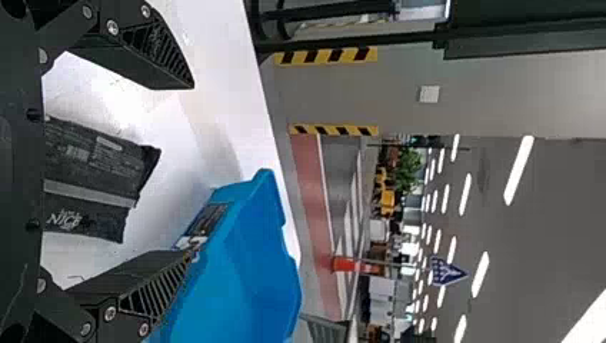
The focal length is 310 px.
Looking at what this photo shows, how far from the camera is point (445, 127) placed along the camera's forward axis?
2.34m

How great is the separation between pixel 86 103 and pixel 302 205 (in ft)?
10.44

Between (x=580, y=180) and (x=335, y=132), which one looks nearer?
(x=335, y=132)

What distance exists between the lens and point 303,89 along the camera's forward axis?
2.47 m

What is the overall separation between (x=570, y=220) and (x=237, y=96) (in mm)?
4327

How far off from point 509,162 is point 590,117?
3261 millimetres

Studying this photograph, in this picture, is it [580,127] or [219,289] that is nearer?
[219,289]

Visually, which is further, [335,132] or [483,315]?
[483,315]

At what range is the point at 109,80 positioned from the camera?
10.46 inches

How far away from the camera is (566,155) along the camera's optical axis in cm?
359.3

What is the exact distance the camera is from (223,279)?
46.4 centimetres

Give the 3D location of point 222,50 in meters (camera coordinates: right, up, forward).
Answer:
(-0.111, 0.164, 0.423)

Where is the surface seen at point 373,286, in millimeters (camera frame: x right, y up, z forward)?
(1937, -3203, 8488)

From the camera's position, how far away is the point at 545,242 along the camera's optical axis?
3847 mm

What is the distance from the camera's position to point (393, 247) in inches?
358.48

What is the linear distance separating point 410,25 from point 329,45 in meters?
1.38

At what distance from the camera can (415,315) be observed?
8407mm

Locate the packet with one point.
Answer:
(97, 183)
